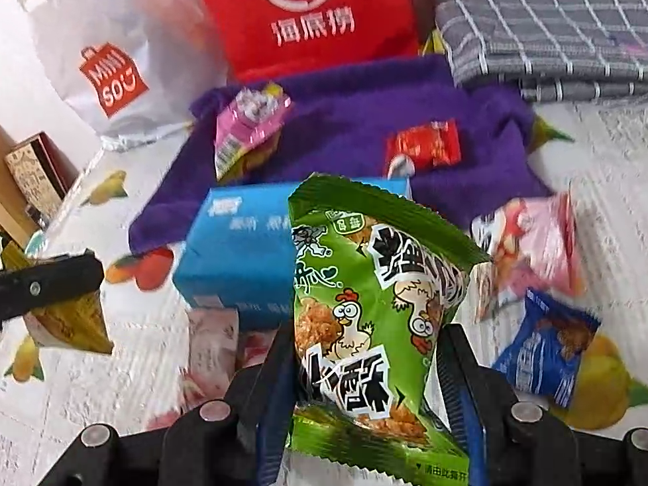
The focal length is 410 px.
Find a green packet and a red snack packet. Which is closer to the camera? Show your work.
Green packet: pixel (382, 271), depth ≈ 10.7 cm
Red snack packet: pixel (430, 145), depth ≈ 32.8 cm
Comparison: 10.7 < 32.8
Closer: green packet
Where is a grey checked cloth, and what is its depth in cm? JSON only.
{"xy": [562, 26], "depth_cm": 37.4}
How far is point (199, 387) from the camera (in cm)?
22.8
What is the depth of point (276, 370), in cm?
9.3
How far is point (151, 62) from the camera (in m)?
0.404
